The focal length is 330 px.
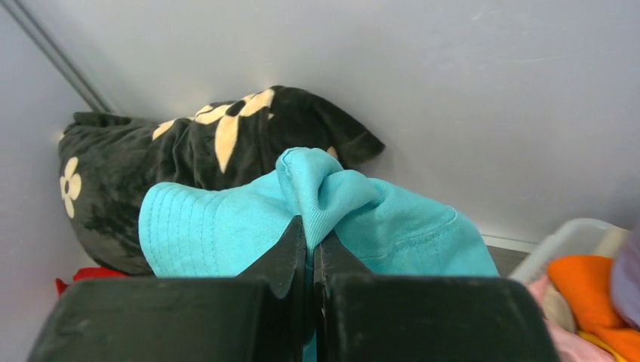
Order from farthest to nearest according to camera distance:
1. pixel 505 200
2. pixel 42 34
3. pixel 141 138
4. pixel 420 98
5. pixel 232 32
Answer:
pixel 42 34
pixel 141 138
pixel 505 200
pixel 232 32
pixel 420 98

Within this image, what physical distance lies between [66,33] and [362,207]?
0.752 m

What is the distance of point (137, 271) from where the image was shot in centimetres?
65.8

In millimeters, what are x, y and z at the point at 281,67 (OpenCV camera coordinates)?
(-53, -179, 497)

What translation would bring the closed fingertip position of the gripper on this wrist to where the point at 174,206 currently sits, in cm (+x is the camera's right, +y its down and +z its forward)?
(-7.2, -0.7, 2.4)

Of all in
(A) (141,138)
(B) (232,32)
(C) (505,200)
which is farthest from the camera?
(A) (141,138)

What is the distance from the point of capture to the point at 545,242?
43.4cm

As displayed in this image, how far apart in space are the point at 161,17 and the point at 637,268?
0.706 metres

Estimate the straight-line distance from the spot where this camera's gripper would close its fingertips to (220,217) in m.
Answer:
0.049

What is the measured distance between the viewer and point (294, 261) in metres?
0.091

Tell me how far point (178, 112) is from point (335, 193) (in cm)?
63.1

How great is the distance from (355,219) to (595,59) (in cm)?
36.9

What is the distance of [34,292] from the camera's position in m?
0.669

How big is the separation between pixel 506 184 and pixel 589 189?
99 mm

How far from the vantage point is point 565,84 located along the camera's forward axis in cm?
36.4

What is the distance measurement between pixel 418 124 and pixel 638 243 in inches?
11.01

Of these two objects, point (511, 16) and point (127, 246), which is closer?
point (511, 16)

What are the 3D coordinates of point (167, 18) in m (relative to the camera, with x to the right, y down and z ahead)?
(-0.233, -0.262, 0.509)

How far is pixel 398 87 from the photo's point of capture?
446 mm

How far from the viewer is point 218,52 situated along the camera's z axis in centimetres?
52.1

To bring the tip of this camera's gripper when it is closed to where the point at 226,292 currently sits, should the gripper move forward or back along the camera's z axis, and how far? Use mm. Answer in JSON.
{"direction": "back", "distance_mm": 116}

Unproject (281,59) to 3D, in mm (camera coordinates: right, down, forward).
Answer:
(-51, -188, 486)

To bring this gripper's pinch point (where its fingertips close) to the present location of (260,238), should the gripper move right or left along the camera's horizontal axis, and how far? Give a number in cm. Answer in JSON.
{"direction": "left", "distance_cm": 2.3}

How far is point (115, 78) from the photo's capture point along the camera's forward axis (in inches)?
26.15

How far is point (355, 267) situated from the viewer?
0.088 metres

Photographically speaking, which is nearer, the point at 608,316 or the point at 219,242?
the point at 219,242

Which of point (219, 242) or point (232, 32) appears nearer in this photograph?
point (219, 242)
